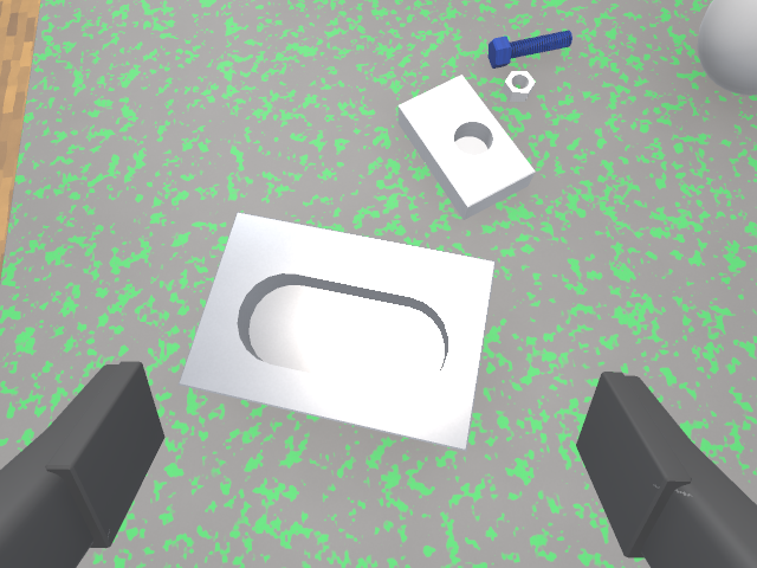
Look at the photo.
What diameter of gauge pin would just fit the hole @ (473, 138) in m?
0.018
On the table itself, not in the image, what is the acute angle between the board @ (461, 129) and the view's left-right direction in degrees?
61
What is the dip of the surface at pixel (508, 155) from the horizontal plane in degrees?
0
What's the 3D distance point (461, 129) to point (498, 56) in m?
0.046
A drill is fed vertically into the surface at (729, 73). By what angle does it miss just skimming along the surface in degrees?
15
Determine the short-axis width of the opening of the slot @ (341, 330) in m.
0.030
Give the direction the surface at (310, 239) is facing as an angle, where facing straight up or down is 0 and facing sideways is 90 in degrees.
0
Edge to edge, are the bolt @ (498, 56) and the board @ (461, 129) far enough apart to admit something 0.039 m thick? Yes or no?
no
